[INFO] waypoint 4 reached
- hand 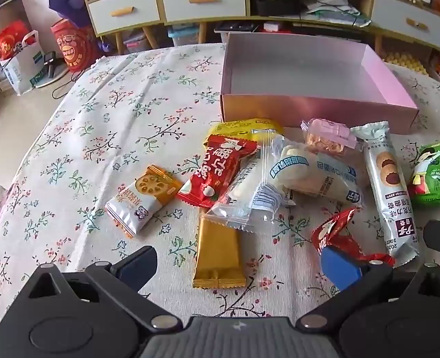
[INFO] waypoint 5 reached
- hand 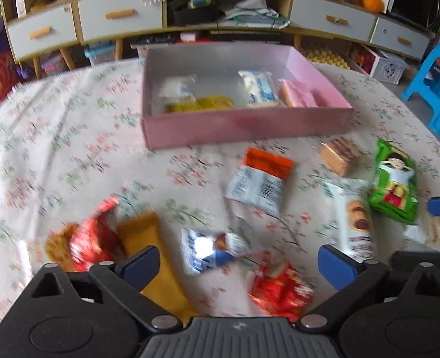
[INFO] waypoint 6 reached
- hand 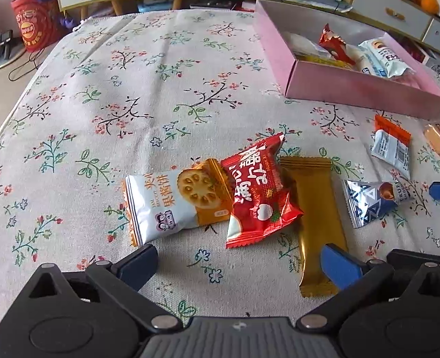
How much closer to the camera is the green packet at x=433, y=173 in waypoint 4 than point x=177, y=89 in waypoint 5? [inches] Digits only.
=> 4.0
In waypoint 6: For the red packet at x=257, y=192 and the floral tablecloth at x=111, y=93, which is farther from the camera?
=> floral tablecloth
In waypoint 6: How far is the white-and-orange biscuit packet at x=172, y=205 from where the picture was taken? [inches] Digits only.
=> 6.2
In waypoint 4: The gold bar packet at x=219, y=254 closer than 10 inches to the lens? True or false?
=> True
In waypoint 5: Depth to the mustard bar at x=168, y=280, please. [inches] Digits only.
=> 6.7
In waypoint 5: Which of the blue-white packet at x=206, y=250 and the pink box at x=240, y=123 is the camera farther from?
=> pink box
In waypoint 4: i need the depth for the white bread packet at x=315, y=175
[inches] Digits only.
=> 7.6
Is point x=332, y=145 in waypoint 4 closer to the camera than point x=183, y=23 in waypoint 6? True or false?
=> True
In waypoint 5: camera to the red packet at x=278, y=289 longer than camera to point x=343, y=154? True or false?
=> False
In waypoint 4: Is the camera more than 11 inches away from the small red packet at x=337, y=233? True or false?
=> False
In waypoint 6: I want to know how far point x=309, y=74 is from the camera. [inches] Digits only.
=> 8.5
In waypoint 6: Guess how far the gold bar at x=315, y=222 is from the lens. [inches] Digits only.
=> 6.1
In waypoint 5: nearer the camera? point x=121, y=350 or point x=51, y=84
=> point x=121, y=350
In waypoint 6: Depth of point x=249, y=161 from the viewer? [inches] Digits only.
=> 6.3
